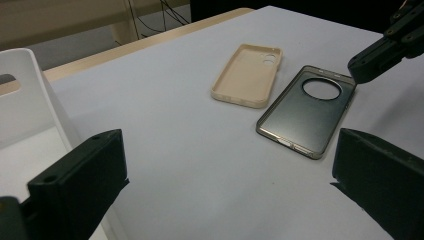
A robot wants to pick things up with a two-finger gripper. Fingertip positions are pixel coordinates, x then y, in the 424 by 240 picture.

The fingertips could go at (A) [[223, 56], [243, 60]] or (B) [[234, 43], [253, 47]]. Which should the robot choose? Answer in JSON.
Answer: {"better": "A", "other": "slips"}

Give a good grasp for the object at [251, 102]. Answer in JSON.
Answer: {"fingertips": [[263, 70], [285, 73]]}

